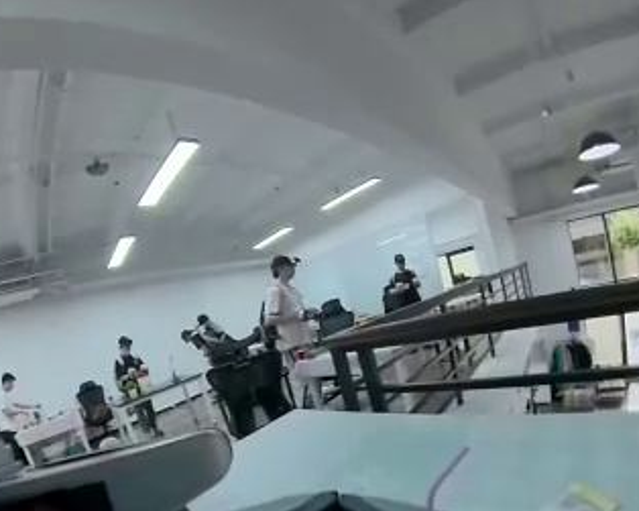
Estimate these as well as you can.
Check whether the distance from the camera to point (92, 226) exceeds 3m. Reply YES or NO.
YES
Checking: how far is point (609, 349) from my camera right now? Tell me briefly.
Somewhere near 5.06m.
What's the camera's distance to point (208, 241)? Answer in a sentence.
The camera is 6.24m from point (208, 241).
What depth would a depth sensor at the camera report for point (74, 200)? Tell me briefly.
Estimated at 3.62m.
